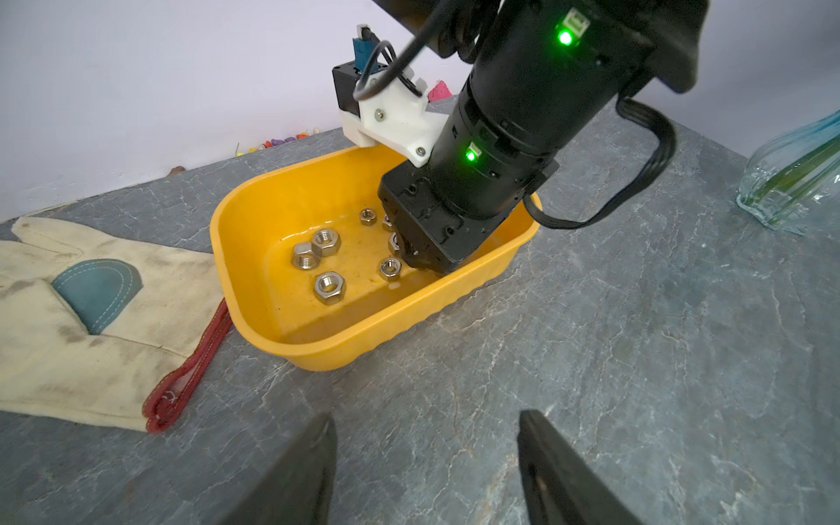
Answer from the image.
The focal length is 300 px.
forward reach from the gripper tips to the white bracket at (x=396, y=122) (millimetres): 130
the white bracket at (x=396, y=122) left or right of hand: left
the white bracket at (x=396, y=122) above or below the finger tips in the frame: above
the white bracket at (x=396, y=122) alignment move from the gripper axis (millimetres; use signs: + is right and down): [-16, -76]
